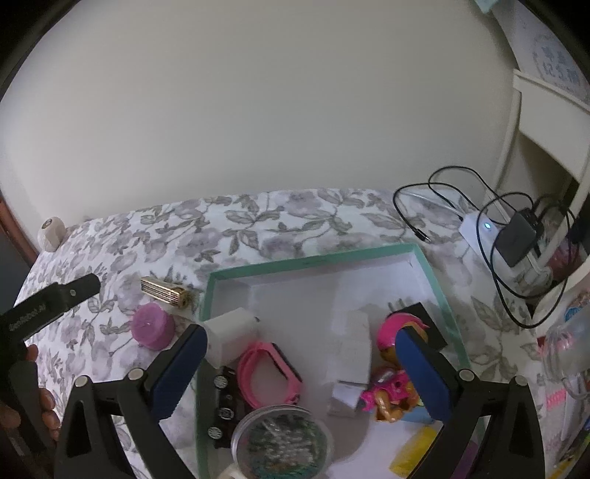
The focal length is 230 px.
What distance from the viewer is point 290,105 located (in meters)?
0.294

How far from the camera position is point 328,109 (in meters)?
0.296

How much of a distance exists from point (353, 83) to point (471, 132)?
23.4 centimetres

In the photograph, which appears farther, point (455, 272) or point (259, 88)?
point (259, 88)

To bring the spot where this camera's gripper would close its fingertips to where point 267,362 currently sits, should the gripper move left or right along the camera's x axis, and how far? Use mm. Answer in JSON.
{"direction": "left", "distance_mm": 30}

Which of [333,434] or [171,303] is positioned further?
[171,303]

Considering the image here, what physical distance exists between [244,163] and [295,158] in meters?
0.091

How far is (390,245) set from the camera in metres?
0.229

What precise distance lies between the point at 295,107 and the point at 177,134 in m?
0.218

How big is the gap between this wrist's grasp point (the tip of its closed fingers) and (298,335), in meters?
0.085

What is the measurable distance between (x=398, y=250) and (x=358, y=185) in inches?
7.88

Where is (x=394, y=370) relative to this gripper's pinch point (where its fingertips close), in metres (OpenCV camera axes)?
(0.064, 0.040, 0.003)

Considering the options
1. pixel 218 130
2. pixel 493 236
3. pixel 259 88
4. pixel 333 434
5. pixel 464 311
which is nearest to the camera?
pixel 333 434

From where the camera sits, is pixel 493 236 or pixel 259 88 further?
pixel 259 88

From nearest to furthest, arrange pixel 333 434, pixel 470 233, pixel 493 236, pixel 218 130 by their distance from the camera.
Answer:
pixel 333 434 → pixel 493 236 → pixel 470 233 → pixel 218 130

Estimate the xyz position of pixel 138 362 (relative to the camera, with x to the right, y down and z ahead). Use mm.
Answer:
(-185, 119, 194)

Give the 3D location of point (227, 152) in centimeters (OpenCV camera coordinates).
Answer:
(-12.6, -19.0, 35.6)

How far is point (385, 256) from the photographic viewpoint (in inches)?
9.36

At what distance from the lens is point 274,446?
0.114m

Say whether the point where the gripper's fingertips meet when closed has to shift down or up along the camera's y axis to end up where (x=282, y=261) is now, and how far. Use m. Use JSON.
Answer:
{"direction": "up", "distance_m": 0.035}

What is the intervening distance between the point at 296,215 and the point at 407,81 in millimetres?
286

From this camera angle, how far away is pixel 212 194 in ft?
1.359

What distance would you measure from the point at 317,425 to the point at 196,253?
26.0 centimetres

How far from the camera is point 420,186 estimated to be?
34.5 centimetres

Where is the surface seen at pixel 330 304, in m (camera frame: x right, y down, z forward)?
(0.031, 0.045, 0.223)

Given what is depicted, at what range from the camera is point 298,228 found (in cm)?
30.5

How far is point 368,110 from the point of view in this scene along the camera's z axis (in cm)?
29.0
